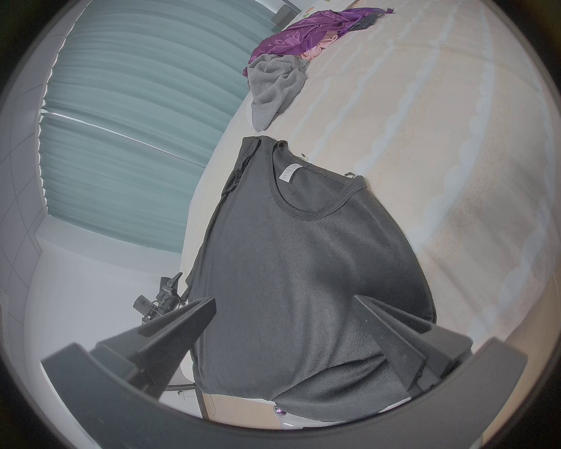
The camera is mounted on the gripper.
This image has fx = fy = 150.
Tell me the distance from the camera to the spot at (x=319, y=100). A rough figure will do. Reply in plain English.
Approximately 0.20 m.
Compare the depth of the spot at (x=365, y=167) and the spot at (x=304, y=113); which is closer to the camera? Reply in plain English.
The closer one is the spot at (x=365, y=167).
Of the spot at (x=153, y=153) and the spot at (x=199, y=272), which has the smaller depth? Reply in plain English.
The spot at (x=199, y=272).
What's the z-distance of the spot at (x=263, y=212) from the camera? A rough figure will do. Reply in plain English.
The spot at (x=263, y=212) sits about 0.24 m away.
Give the depth of the spot at (x=202, y=313) relative to the camera. A rough figure will do. Reply in plain English.
The camera is 0.07 m from the spot at (x=202, y=313).
